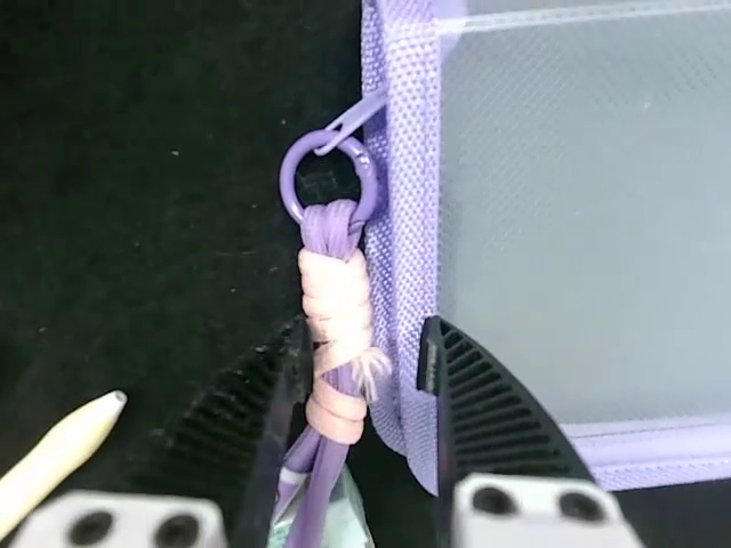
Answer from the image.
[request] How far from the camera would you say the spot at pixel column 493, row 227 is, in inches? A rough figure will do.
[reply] That's 6 in.
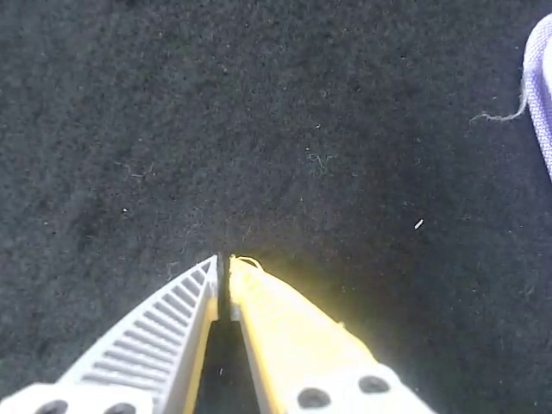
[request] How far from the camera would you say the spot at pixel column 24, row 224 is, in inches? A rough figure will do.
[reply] That's 5 in.
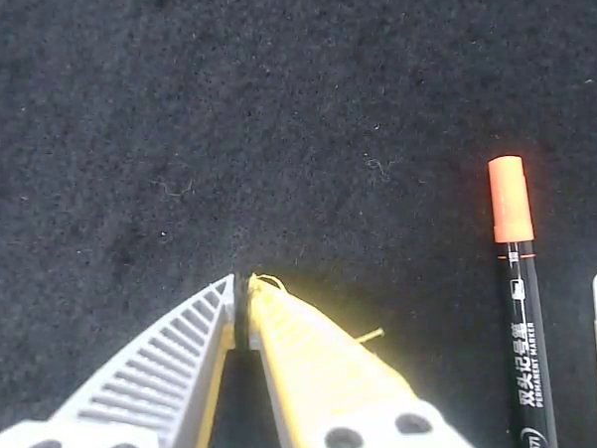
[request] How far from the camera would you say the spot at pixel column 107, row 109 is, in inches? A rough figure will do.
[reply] That's 6 in.
